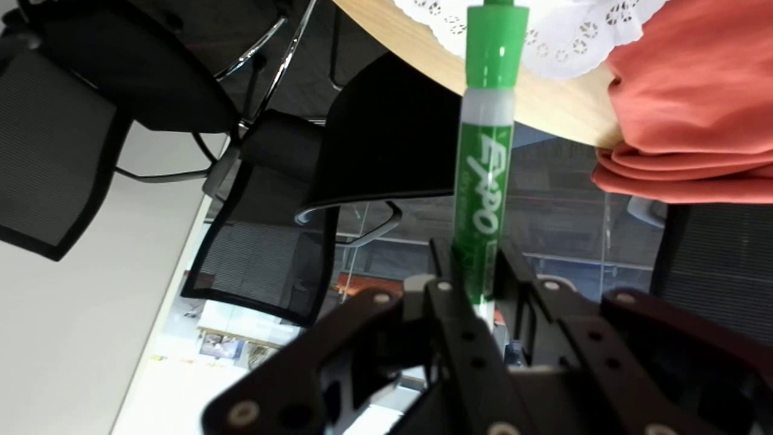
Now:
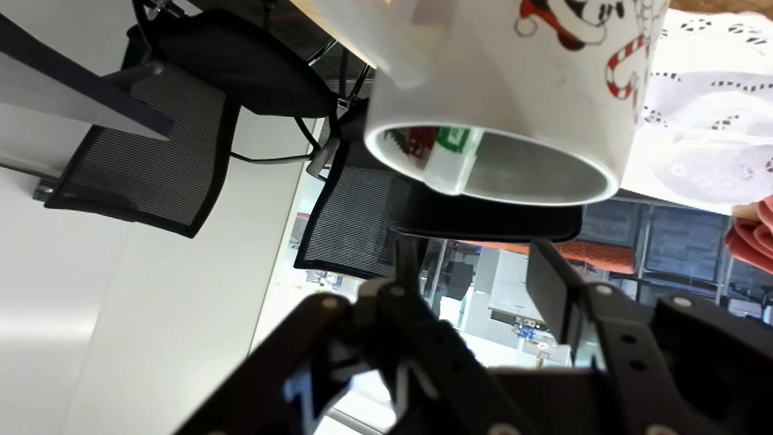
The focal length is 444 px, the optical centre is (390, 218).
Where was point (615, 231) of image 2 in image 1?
hidden
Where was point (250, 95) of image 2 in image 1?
[144, 105]
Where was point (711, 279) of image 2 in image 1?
hidden
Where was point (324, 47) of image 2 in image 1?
[231, 67]
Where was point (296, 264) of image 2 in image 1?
[184, 294]
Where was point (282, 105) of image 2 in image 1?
[180, 116]
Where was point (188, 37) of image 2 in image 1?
[74, 21]
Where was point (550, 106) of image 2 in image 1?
out of view
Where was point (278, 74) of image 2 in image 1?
[176, 75]
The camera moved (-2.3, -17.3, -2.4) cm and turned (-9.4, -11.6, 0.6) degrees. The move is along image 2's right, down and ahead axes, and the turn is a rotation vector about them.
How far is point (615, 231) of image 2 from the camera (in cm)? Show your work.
Same point in image 1: hidden, so can't triangulate
Estimated depth ~ 404.5 cm
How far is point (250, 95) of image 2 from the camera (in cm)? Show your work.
Same point in image 1: (144, 105)
Lens distortion: small
Without the rotation = (144, 105) rotated by (9.4, 11.6, -0.6) degrees = (240, 39)
Parallax in y = 39 - 95 = -56 px
Pixels from centre = 39 - 218 = -179 px
Depth = (focal length * move down - pixels from centre * move ahead) / parallax = (444 * (-17.3) - (-179) * (-2.4)) / (-56) = (-7681.2 - 429.6) / (-56) = -8110.8 / (-56) = 144.8 cm
